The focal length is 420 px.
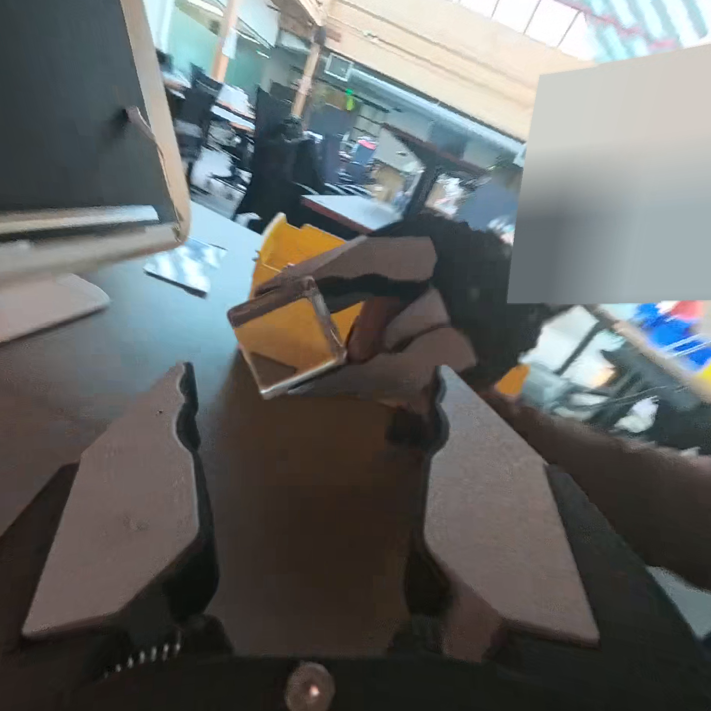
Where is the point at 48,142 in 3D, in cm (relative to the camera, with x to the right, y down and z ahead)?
(-18.5, -12.6, 24.6)

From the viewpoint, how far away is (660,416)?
231.9 centimetres

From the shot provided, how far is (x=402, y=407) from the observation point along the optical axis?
1.364ft

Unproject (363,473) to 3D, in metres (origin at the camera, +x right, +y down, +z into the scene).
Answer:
(0.004, 0.097, 0.329)

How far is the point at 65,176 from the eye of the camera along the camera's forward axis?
10.06 inches

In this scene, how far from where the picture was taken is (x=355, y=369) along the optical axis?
0.187m

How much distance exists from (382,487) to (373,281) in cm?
17.9

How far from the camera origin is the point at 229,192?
479.0 centimetres

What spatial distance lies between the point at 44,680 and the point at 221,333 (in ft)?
1.307

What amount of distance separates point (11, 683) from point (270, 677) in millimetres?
34

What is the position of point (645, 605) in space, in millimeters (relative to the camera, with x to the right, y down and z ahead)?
(43, 38, 64)

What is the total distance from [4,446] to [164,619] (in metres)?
0.218

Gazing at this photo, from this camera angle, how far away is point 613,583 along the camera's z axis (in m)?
0.067

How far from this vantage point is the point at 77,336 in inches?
12.38

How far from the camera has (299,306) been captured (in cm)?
17.3

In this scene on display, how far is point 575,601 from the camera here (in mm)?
63

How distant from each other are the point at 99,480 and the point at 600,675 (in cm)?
8.9

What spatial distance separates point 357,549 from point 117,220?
281 mm
